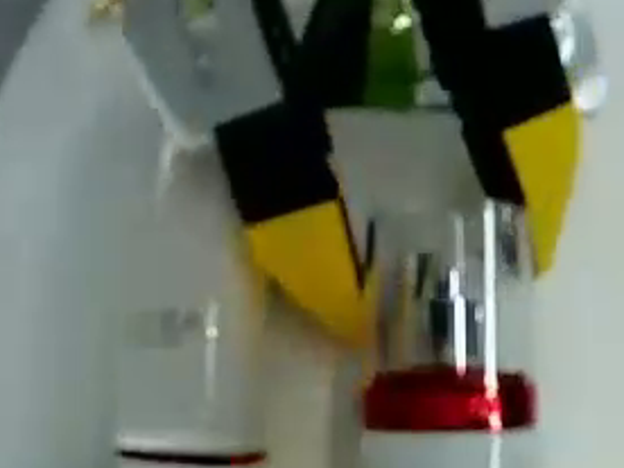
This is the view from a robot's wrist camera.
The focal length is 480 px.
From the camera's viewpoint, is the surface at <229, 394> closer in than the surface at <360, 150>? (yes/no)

Yes

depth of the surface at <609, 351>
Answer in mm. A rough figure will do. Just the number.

110

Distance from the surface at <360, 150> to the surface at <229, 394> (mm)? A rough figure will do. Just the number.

81

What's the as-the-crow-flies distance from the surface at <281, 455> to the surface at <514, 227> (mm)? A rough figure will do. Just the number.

88

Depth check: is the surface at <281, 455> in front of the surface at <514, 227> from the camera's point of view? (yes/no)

No

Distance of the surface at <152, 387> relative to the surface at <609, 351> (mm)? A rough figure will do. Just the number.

122

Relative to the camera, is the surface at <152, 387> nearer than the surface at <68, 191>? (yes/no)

Yes

